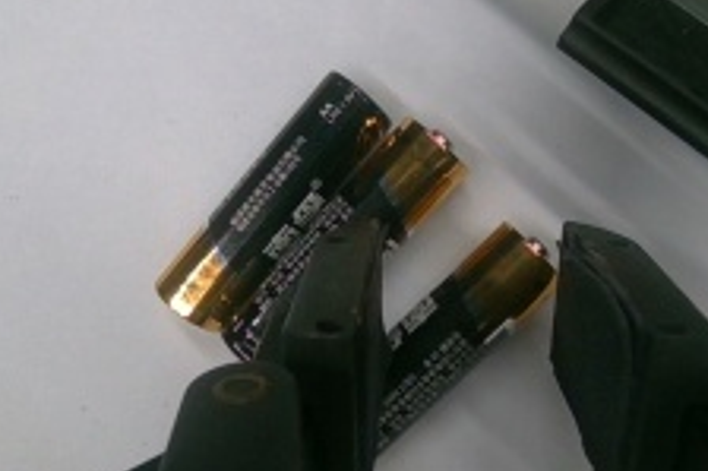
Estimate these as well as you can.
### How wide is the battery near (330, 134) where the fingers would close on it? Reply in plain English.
Approximately 1.4 centimetres.

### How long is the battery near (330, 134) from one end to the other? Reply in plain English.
Around 4.8 centimetres long.

